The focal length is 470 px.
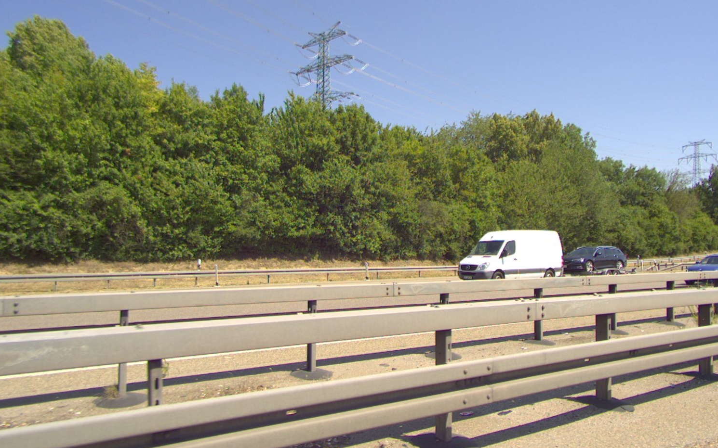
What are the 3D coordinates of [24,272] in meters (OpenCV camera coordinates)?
(-13.75, 1.91, 19.10)

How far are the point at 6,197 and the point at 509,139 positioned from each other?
5318 centimetres

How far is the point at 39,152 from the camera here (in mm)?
24677

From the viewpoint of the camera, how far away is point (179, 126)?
29626mm

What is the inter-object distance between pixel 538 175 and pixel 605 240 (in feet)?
60.3

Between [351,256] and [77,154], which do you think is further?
[351,256]

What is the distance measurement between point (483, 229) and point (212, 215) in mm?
27523

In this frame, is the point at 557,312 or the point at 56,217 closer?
the point at 557,312

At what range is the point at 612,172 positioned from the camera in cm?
7794

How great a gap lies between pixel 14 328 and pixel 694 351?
10.5 meters

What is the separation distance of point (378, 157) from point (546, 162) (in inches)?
936

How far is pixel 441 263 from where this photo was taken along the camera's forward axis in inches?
1390

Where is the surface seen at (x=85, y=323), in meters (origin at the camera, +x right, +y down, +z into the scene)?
(-5.36, 1.88, 9.11)

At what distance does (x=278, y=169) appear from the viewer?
3260 cm

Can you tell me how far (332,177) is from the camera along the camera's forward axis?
3243 cm

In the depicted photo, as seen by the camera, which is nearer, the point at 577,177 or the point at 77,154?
the point at 77,154

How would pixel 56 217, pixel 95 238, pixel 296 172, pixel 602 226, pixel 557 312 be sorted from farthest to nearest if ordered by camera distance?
pixel 602 226, pixel 296 172, pixel 95 238, pixel 56 217, pixel 557 312

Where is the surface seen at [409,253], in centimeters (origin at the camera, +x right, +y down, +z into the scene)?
(423, 237, 3993)

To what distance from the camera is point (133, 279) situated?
951 inches

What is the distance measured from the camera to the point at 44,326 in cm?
879

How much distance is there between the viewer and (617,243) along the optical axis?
66110 mm

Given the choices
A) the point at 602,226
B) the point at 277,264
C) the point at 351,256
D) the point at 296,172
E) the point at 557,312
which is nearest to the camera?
the point at 557,312

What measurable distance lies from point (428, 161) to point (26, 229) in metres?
32.3
